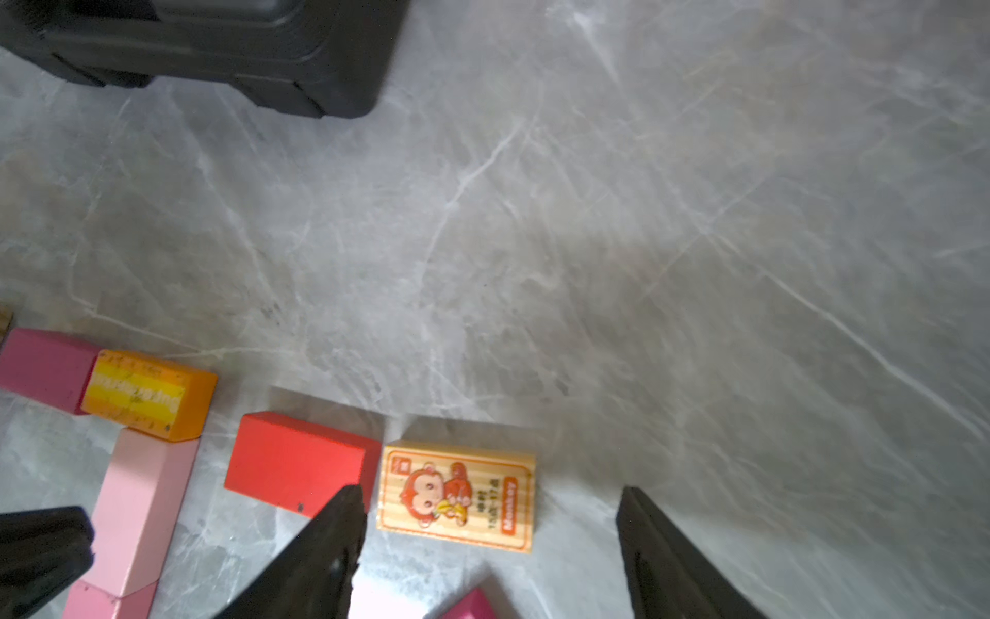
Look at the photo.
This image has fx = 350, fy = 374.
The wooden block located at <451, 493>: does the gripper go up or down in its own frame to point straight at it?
down
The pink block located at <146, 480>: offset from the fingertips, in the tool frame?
15.3 cm left, 4.4 cm down, 4.2 cm forward
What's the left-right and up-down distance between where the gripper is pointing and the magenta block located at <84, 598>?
17.5 cm left, 8.1 cm down
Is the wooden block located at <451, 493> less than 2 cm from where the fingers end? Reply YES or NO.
NO
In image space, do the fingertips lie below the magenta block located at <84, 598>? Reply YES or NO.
NO
